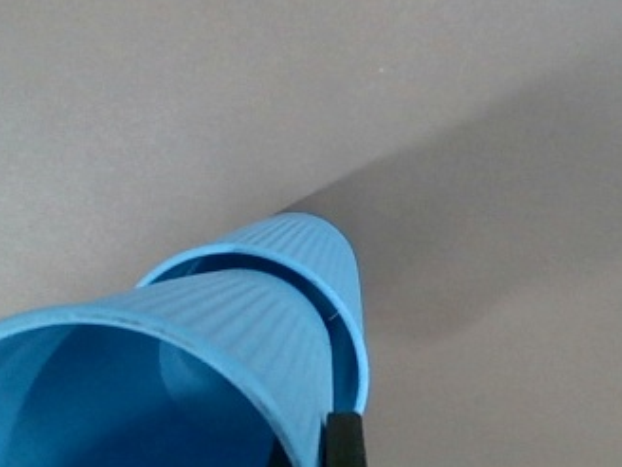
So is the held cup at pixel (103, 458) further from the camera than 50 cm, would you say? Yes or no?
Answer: no
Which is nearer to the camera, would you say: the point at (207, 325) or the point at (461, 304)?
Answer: the point at (207, 325)
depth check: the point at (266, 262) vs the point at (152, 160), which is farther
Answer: the point at (152, 160)
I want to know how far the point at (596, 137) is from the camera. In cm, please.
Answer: about 29.7 cm
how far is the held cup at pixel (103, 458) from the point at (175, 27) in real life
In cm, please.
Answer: about 18.5 cm
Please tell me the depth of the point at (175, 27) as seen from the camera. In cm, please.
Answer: about 31.5 cm
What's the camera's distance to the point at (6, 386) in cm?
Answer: about 17.4 cm
